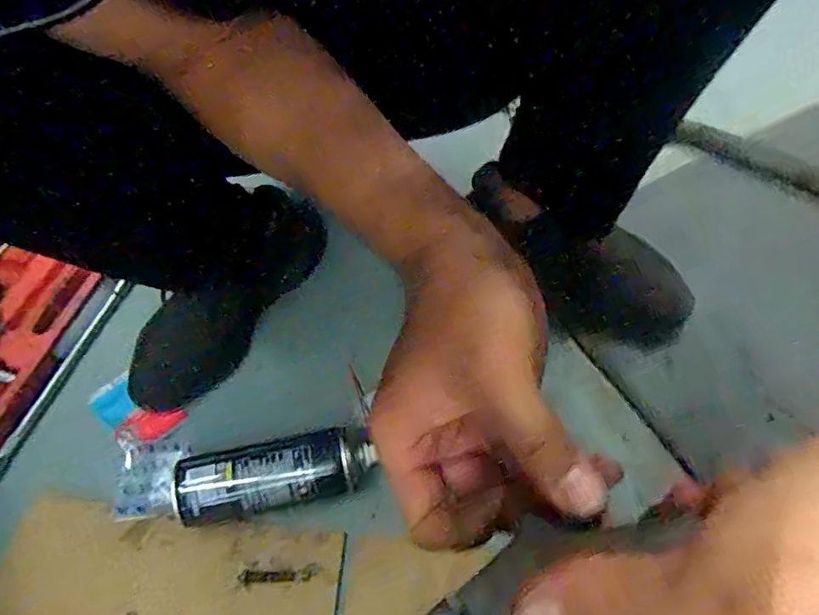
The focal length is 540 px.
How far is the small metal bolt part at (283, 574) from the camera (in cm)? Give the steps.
Edges: (236, 577), (318, 572)
Physical span ≈ 7.3 cm
Span in pixels = sqrt((318 - 236)^2 + (577 - 572)^2) = 82 px
Distance from the camera = focal length * physical span / span in pixels = 540 * 7.3 / 82 = 48.1 cm
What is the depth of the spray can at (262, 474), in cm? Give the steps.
Edges: (174, 496), (376, 454)
Physical span ≈ 19.4 cm
Span in pixels = sqrt((376 - 174)^2 + (496 - 454)^2) = 206 px
Distance from the camera = focal length * physical span / span in pixels = 540 * 19.4 / 206 = 50.9 cm
